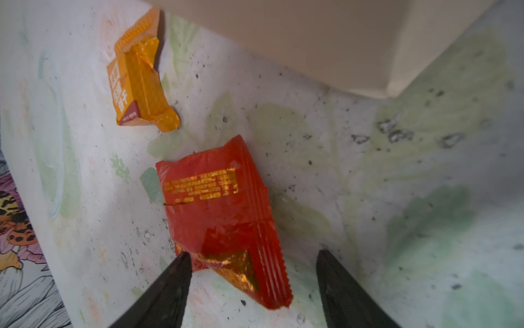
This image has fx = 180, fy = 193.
Moving a pointer leftward across the image, is the red packet at (221, 221) reached after the small orange snack packet at (140, 104)?
A) yes
B) no
B)
Seen from the camera, is the motion right or left when the hand shifts sideways from where the red packet at (221, 221) is to where the small orange snack packet at (140, 104) is?
A) right
B) left
B)
